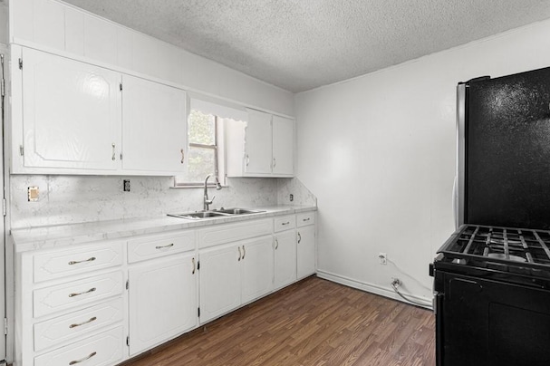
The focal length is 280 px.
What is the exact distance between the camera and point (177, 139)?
8.40 ft

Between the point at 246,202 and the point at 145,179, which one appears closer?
the point at 145,179

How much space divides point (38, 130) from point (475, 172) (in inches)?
105

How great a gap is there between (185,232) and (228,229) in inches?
17.7

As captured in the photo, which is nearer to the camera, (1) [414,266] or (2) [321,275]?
(1) [414,266]

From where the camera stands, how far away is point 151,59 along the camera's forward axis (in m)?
2.41

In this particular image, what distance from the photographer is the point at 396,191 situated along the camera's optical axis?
303 cm

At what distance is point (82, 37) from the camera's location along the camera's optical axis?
201cm

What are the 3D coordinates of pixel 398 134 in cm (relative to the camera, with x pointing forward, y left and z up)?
(302, -129, 51)

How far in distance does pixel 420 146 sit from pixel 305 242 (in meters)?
1.68

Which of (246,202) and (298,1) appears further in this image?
(246,202)

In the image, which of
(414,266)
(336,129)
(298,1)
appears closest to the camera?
(298,1)

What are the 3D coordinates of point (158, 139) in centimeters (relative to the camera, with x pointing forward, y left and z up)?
(242, 100, 37)

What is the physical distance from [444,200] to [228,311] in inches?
88.3

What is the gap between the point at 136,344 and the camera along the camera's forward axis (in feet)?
6.33

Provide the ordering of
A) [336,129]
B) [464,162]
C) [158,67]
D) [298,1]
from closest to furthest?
1. [464,162]
2. [298,1]
3. [158,67]
4. [336,129]

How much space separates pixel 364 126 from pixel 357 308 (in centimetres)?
195

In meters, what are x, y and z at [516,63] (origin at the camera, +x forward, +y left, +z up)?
(2.34, -1.96, 0.97)

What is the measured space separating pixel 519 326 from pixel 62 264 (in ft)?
6.90

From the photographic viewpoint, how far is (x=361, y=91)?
330 centimetres

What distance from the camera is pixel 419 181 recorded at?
2872 millimetres

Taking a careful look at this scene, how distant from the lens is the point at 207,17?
84.2 inches

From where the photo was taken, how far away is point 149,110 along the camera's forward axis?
2.36m
